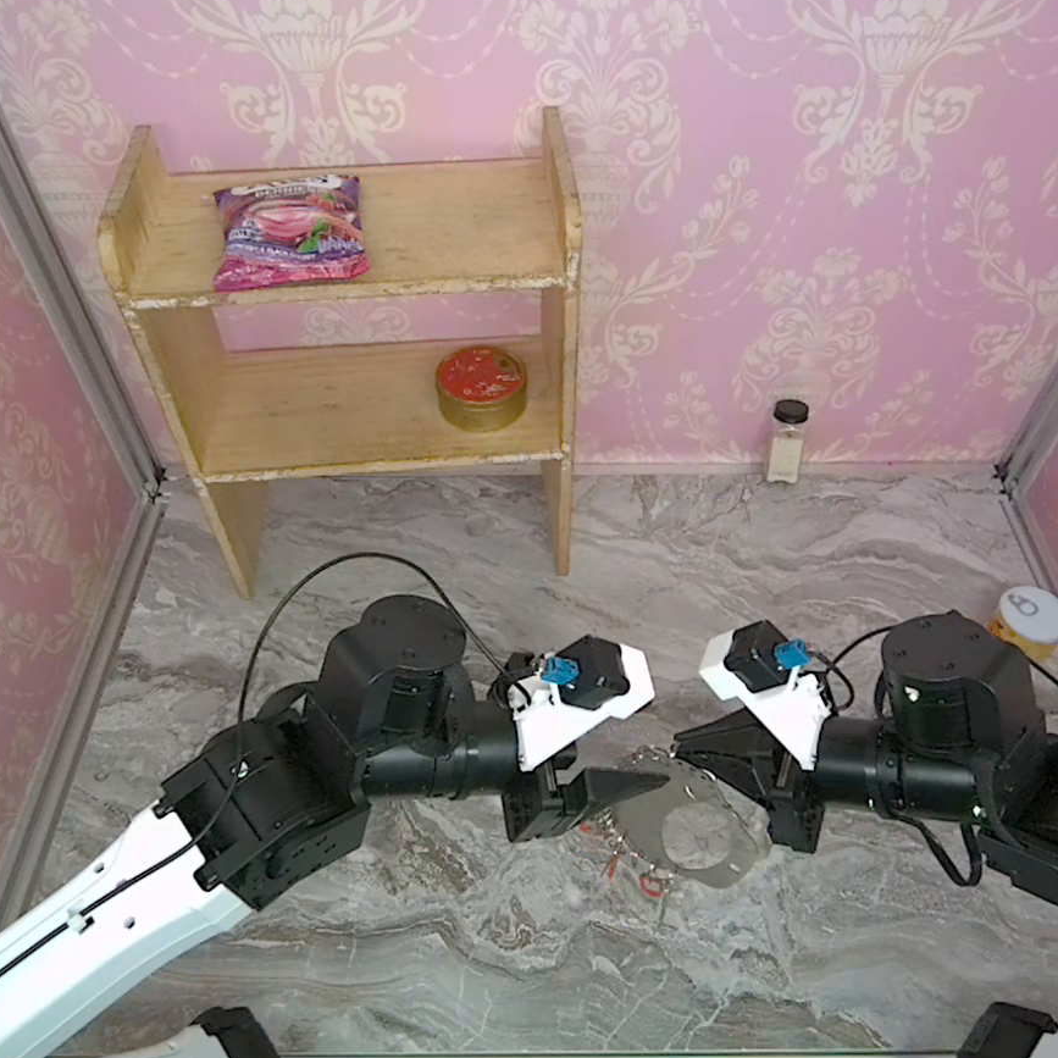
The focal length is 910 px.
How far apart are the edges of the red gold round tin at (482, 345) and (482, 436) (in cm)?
10.5
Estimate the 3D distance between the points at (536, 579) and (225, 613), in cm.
37.8
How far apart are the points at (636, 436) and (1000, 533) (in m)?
0.49
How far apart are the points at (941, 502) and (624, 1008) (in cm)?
77.4
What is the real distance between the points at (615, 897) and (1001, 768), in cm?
48.1
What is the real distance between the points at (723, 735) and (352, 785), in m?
0.25
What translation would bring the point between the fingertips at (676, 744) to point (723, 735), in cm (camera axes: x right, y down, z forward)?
2.4, -1.5, -4.1
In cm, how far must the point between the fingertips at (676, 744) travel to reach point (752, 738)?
7.6
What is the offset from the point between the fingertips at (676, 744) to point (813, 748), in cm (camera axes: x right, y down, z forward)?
7.2, -1.4, -7.9
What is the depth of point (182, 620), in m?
1.08
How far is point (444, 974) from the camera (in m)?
0.83
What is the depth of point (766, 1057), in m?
0.79
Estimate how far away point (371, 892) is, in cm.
87.0
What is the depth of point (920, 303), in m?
1.07
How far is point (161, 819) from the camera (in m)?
0.45
